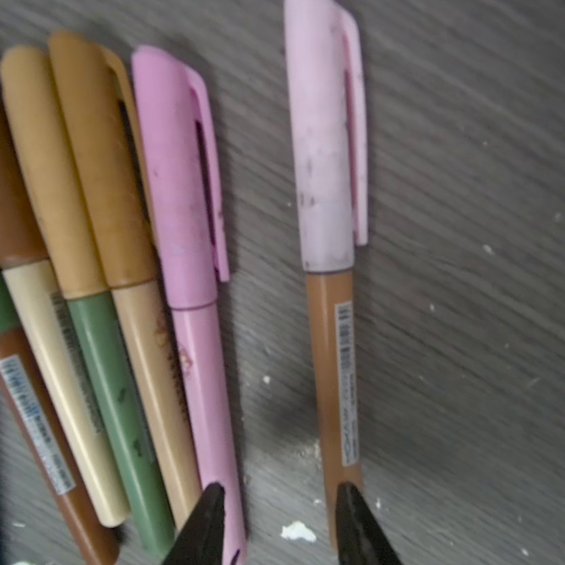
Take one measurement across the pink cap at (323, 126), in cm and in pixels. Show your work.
Real span ≈ 1.9 cm
Opposite edges: (292, 129), (365, 123)
Apparent span = √((365 − 292)² + (129 − 123)²) = 73 px
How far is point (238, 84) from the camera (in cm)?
9.5
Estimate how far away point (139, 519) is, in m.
0.12
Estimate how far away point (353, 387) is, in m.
0.10
